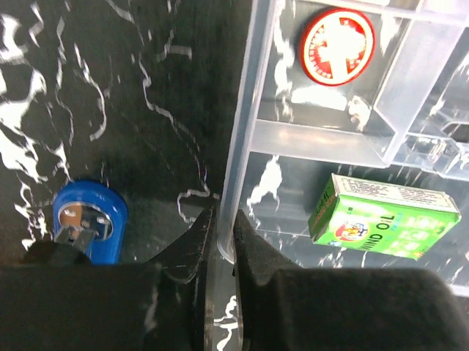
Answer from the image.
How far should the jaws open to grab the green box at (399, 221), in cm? Approx. 3.3 centimeters.
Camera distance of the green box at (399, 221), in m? Approx. 0.126 meters.
